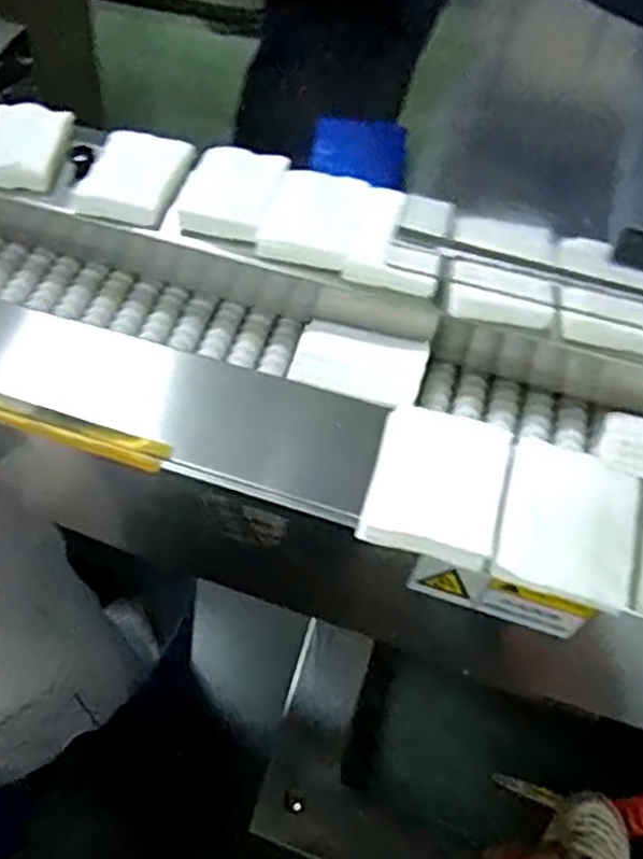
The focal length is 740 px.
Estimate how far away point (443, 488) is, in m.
0.461
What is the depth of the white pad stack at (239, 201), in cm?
63.1
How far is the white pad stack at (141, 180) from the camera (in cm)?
63.7
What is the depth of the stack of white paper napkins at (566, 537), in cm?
45.1
